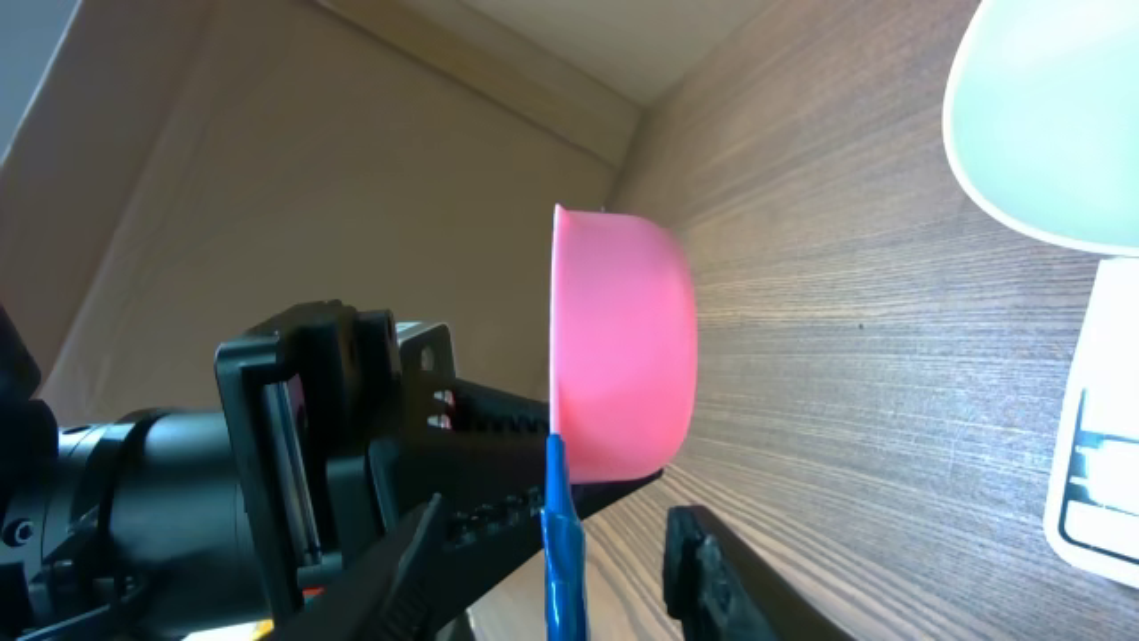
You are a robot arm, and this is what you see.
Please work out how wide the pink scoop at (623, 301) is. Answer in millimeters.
32 mm
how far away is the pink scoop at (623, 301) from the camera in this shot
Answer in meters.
0.125 m
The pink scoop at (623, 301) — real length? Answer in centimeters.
6.2 cm
